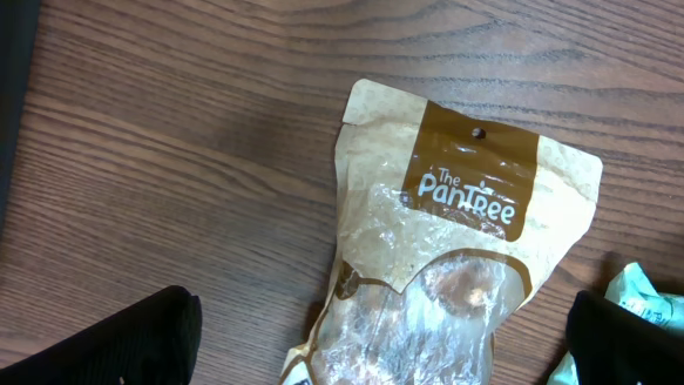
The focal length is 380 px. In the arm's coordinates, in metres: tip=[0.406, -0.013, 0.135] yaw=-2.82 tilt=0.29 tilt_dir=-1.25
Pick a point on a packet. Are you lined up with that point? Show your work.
Packet: at (467, 193)
Going straight down, the gripper lands at: (375, 201)
Error right in the image ≈ 0.050 m
Error up in the image ≈ 0.005 m
Image right, in the arm's axes = (cos(yaw), sin(yaw)) = (cos(-2.82), sin(-2.82)) = (-0.949, -0.316)
Image up, in the arm's axes = (-sin(yaw), cos(yaw)) = (0.316, -0.949)
Move = error right · image right + error up · image up = 0.050 · (-0.949, -0.316) + 0.005 · (0.316, -0.949) = (-0.046, -0.021) m
Target = tip + move = (0.406, -0.013) + (-0.046, -0.021) = (0.360, -0.034) m
Length of the move = √((-0.046)² + (-0.021)²) = 0.051 m
Lined up (within 0.02 m)? 0.051 ≥ 0.02, so no
